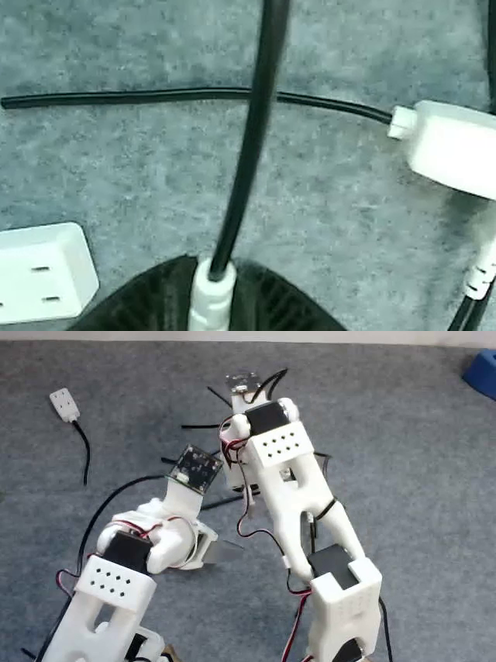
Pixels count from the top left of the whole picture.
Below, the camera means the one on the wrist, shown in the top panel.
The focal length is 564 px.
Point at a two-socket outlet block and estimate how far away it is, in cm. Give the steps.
Position in the image: (18, 271)
Endpoints: (12, 229), (23, 321)
Apparent size = √((23 - 12)² + (321 - 229)²) = 93 px
True size ≈ 3.2 cm
Distance = focal length × true size / apparent size = 564 × 3.2 / 93 = 19.4 cm
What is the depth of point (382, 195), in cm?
19.9
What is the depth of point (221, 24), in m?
0.183
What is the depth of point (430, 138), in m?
0.167
